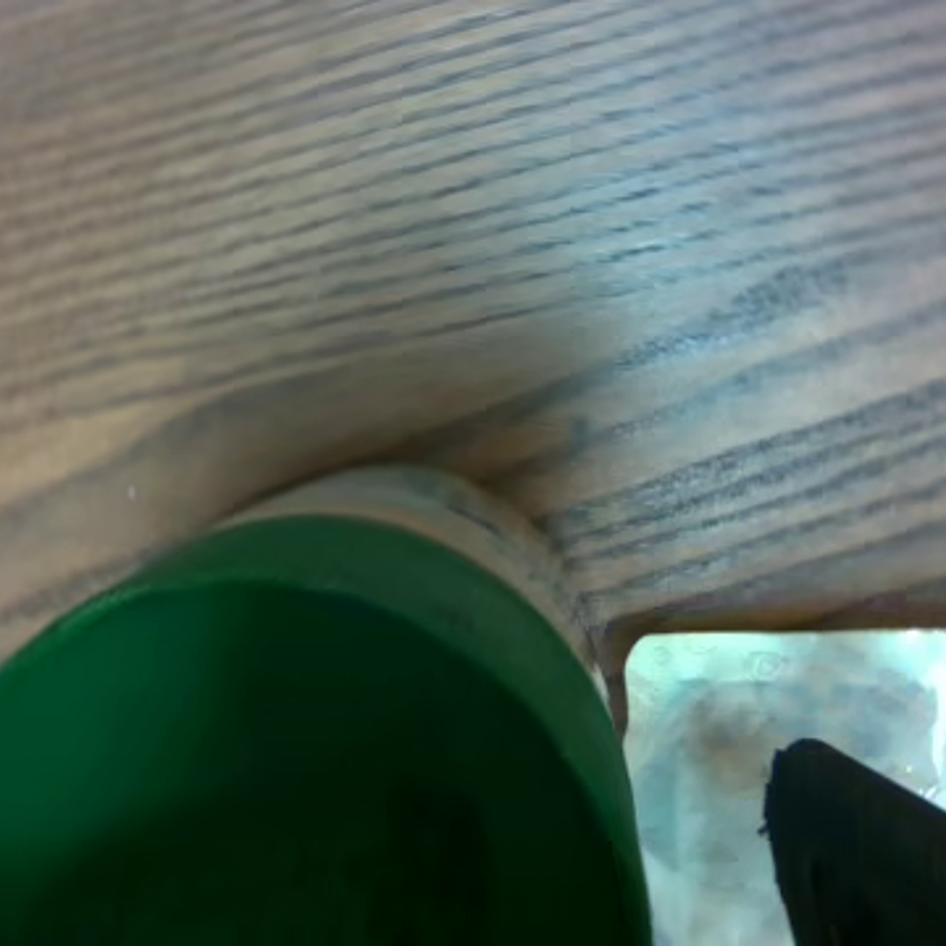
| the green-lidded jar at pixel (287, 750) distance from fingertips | 0.03m |
